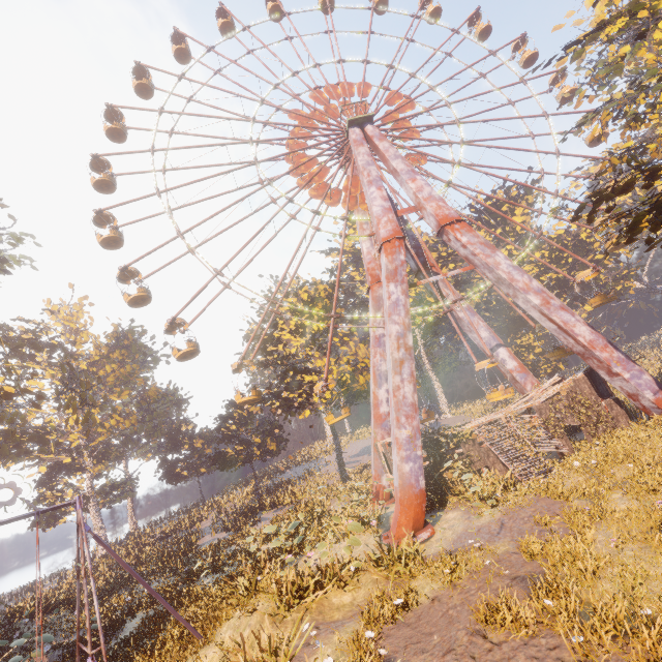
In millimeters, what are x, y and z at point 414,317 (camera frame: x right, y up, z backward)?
(12484, 2094, -49625)

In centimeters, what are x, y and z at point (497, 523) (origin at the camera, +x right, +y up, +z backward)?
(642, -746, -1280)

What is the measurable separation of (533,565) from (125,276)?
89.8 feet

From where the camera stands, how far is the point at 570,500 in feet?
42.0

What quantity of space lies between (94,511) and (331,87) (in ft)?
169

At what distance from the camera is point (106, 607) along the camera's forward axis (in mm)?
19750

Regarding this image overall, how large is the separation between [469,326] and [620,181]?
14613 mm

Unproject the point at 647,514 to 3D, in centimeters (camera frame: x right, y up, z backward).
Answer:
(961, -559, -1007)

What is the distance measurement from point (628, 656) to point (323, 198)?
25657 millimetres

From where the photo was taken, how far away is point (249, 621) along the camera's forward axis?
1111 cm

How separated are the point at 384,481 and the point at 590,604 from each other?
16644 mm

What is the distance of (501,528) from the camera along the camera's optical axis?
12.6 metres

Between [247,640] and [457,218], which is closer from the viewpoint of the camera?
[247,640]

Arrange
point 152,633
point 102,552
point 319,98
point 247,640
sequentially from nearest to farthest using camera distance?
point 247,640, point 152,633, point 319,98, point 102,552

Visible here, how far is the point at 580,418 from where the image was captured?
19.1 metres

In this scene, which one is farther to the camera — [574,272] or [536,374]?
[574,272]

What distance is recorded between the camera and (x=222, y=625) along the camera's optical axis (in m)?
11.9

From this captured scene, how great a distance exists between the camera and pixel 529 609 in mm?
7547

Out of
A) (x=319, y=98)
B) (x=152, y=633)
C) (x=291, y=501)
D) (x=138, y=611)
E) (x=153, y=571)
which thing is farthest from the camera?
(x=291, y=501)

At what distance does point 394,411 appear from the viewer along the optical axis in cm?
1688

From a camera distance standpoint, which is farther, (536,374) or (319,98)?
(536,374)

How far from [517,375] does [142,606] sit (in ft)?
92.0

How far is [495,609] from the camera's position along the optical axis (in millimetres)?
7703
